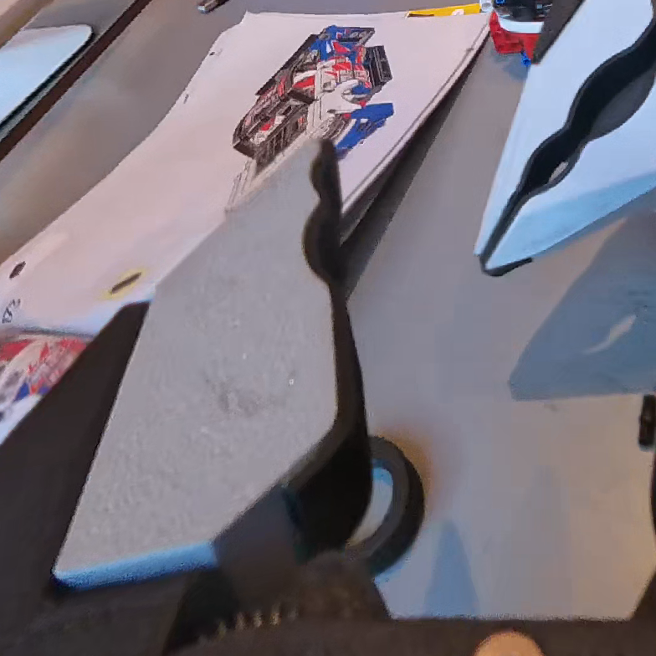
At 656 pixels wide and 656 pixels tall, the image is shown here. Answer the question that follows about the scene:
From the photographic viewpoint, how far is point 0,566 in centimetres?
7.5

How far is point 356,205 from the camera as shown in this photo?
301 millimetres

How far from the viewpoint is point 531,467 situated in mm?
224

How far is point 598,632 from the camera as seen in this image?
0.176ft

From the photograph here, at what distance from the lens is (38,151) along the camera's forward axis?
1.630 feet

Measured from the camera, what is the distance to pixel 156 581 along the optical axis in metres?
0.071
